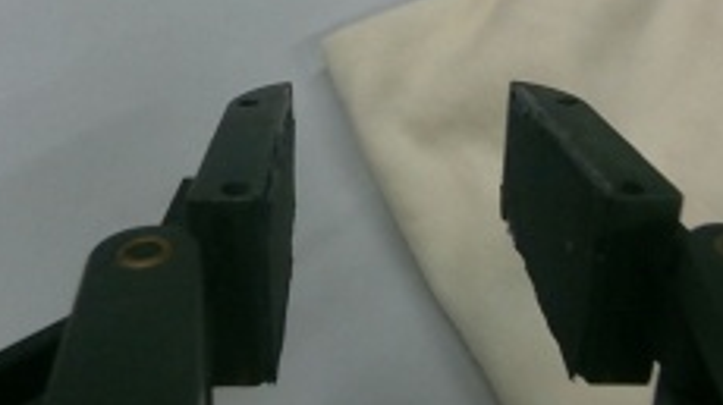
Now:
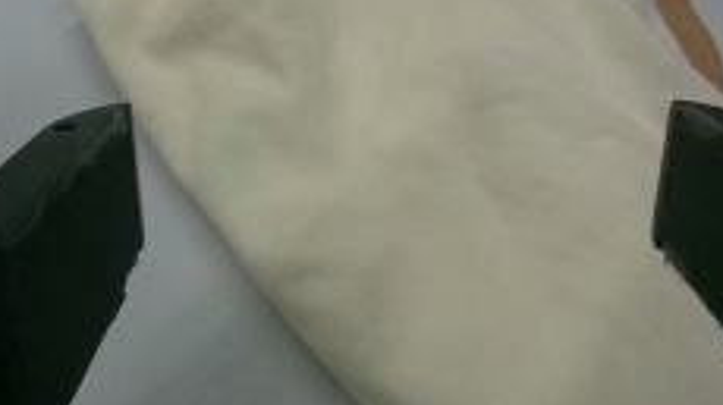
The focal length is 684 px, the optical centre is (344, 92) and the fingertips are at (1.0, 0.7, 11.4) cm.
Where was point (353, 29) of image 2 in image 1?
[643, 126]
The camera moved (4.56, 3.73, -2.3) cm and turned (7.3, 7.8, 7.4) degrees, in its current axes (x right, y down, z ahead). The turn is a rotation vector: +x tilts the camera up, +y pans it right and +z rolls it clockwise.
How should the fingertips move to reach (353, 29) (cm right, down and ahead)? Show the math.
Same point in image 1: (643, 126)
Lens distortion: small
Corrected for the turn = (643, 126) rotated by (-7.3, -7.8, -7.4) degrees = (548, 179)
Shift in x = 548 - 353 = 195 px
Pixels from centre = 548 - 344 = 204 px
Depth = (focal length × move right - pixels from centre × move ahead) / shift = (684 × 4.56 - 204 × (-2.3)) / 195 = (3119.04 - (-469.2)) / 195 = 3588.24 / 195 = 18.4 cm
Right of the camera = (x - centre x) × depth / focal length = (353 - 344) × 18.4 / 684 = 0.2 cm
Down from the camera = (y - centre y) × depth / focal length = (29 - 92) × 18.4 / 684 = -1.7 cm
Offset = (right, down, depth) - fingertips = (0.2, -1.7, 18.4) - (1.0, 0.7, 11.4) = (-0.8, -2.4, 7.0) cm
Is that point where the fingertips would close? no
